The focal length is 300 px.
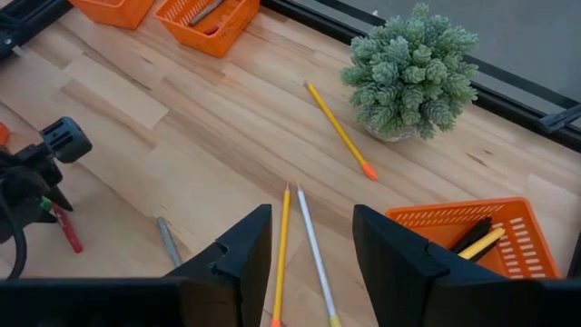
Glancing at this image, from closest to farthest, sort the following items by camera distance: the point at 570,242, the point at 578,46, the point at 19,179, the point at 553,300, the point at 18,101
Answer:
1. the point at 553,300
2. the point at 19,179
3. the point at 570,242
4. the point at 18,101
5. the point at 578,46

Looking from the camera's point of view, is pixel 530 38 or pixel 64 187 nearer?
pixel 64 187

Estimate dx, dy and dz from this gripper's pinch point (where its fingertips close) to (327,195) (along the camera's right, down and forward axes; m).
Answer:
(0.039, 0.021, 0.267)

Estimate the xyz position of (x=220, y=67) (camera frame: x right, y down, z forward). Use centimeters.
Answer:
(-10.8, -15.4, 46.7)

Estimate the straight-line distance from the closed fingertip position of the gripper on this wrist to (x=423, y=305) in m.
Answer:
0.051

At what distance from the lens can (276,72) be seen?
459 mm

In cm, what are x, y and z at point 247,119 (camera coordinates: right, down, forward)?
(-5.9, -6.6, 42.7)

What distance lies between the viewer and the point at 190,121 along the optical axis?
1.406 feet

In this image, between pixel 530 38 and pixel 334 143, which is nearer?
pixel 334 143

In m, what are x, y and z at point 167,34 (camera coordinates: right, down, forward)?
(-0.206, -0.222, 0.500)

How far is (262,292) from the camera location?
0.287 ft

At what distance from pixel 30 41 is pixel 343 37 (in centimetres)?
53.6

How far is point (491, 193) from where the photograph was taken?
36.9cm

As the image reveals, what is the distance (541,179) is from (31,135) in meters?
0.708

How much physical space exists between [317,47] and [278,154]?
0.660 ft

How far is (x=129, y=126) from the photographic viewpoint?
429 millimetres

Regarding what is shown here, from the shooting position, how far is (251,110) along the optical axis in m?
0.432

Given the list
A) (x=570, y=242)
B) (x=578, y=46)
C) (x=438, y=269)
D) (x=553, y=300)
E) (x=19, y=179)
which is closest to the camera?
(x=553, y=300)

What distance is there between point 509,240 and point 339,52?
34.3 cm

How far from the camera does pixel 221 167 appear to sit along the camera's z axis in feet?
1.303

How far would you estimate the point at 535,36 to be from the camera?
155.0cm

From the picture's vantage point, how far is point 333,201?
1.223 feet

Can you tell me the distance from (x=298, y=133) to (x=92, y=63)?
36.5cm

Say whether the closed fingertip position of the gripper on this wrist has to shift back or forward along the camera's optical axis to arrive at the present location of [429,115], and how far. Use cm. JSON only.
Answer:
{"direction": "forward", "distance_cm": 19.7}

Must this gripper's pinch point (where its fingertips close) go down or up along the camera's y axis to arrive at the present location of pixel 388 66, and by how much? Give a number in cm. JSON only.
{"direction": "up", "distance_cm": 11.6}
